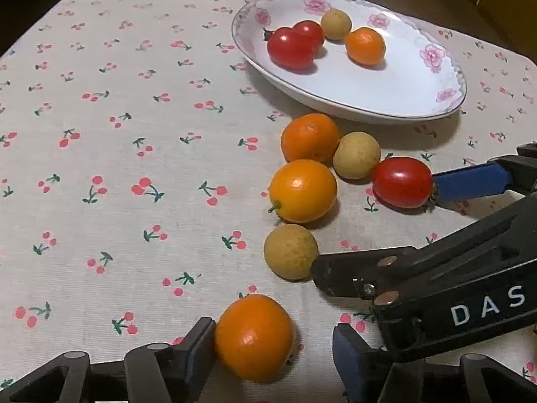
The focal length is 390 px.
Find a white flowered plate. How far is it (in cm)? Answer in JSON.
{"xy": [419, 82], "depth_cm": 28.9}
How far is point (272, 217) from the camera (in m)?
0.209
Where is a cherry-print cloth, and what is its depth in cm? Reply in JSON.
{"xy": [88, 205], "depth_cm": 19.2}
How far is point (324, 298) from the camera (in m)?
0.191
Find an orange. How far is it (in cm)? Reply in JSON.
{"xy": [253, 332], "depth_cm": 14.0}
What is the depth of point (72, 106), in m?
0.226
